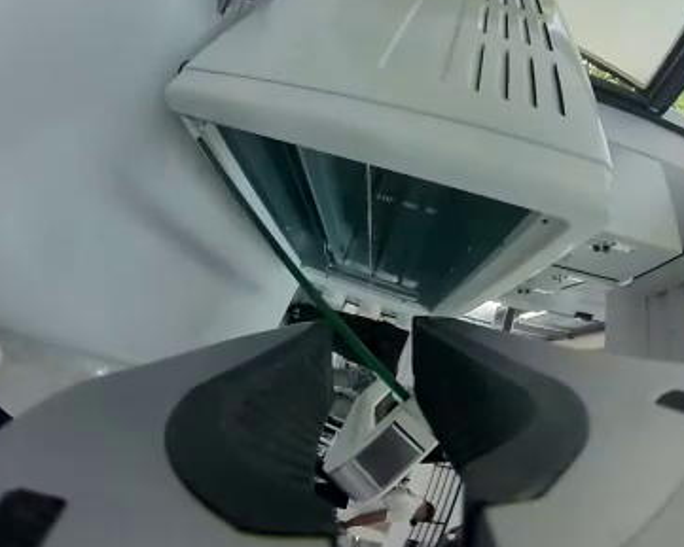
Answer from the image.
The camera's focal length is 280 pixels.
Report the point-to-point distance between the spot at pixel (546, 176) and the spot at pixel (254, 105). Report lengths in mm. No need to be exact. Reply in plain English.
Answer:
The straight-line distance between the spot at pixel (546, 176) and the spot at pixel (254, 105) is 147 mm.
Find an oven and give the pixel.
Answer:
(395, 63)
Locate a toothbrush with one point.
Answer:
I don't see the toothbrush anywhere in the frame.
